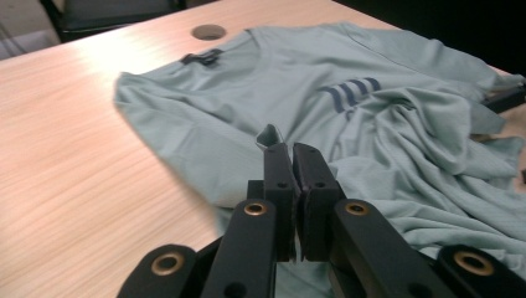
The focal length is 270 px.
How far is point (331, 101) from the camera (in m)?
0.278
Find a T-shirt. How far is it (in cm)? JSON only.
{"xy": [372, 124], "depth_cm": 26.6}
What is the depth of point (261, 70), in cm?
32.3
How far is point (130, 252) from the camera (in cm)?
18.1
